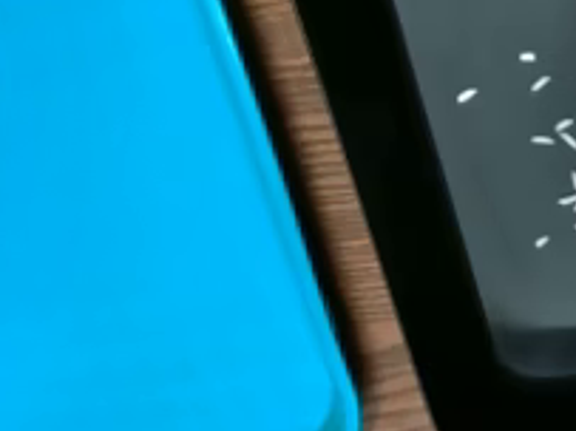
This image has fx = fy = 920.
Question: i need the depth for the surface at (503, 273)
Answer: 28.7cm from the camera.

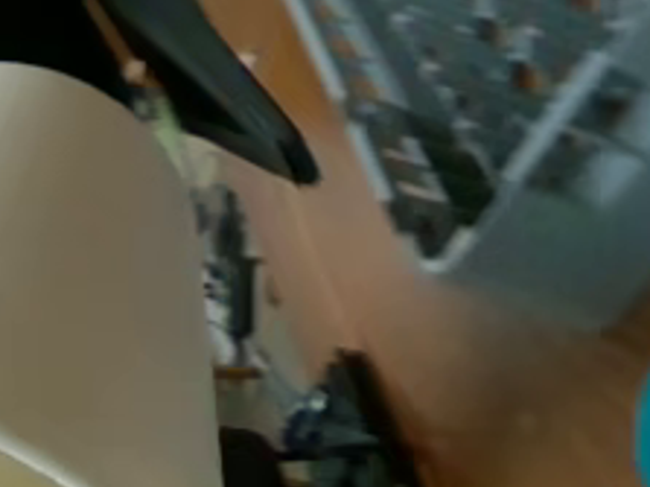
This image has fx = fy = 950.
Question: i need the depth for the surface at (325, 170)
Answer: 77.4cm from the camera.

